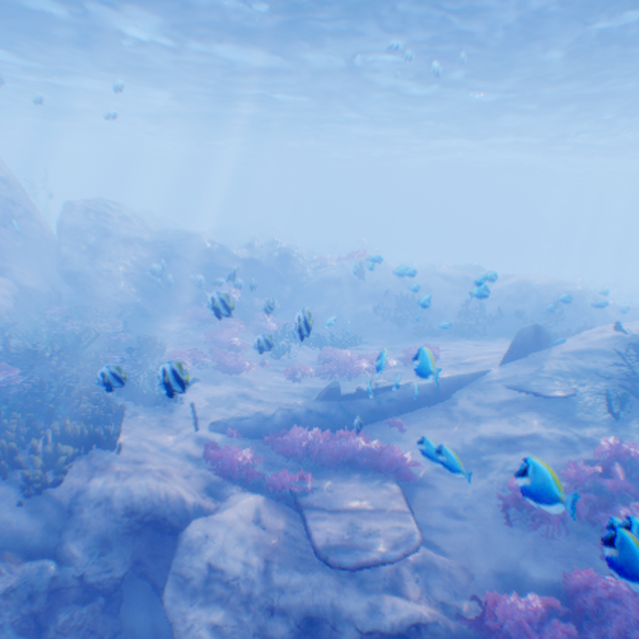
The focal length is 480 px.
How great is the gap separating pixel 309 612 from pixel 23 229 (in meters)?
22.3

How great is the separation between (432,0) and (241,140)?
44486mm

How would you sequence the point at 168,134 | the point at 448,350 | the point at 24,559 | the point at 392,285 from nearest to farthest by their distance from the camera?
the point at 24,559 < the point at 448,350 < the point at 392,285 < the point at 168,134

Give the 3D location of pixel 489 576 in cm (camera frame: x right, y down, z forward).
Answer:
(310, 471, 853)

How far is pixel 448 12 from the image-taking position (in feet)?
60.6

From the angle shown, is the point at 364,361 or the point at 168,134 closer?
the point at 364,361

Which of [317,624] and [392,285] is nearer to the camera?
[317,624]

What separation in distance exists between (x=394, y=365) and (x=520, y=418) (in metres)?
6.10

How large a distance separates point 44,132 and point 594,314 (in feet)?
216

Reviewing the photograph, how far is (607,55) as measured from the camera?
22.2m

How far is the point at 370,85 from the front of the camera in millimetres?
29611

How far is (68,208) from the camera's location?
23361 mm

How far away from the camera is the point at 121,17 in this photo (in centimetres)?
2055

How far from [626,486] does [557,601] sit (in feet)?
8.61

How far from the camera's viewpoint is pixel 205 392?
15.7 m

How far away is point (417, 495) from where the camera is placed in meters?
10.4

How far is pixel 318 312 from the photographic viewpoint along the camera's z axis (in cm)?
2520

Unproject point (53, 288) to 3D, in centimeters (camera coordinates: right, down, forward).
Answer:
(-1139, -124, 2061)

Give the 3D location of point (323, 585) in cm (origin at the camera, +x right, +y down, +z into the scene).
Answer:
(6, 455, 787)

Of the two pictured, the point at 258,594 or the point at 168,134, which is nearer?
the point at 258,594

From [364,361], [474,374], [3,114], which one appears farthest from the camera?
[3,114]

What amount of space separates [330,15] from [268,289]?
1212 cm

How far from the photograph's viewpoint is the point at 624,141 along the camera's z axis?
44.8 metres
